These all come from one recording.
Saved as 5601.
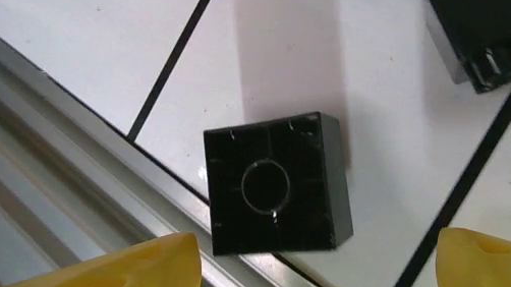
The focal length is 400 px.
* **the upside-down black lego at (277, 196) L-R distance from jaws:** 9 mm left
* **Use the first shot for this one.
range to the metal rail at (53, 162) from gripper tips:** 113 mm
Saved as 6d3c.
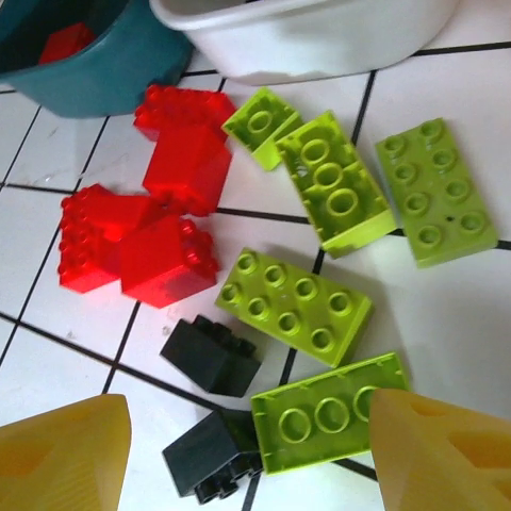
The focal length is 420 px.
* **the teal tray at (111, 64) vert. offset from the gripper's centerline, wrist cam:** 65 mm up
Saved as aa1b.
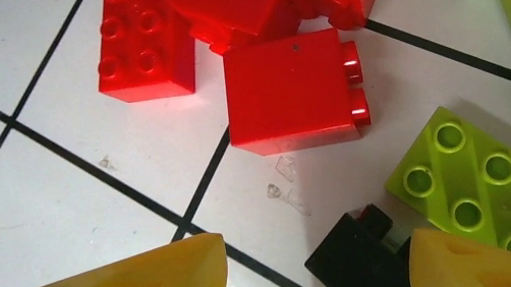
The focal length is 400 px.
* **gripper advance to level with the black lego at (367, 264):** 10 mm
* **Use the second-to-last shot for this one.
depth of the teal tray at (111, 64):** 254 mm
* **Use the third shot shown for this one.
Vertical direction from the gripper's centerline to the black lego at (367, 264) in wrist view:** Down
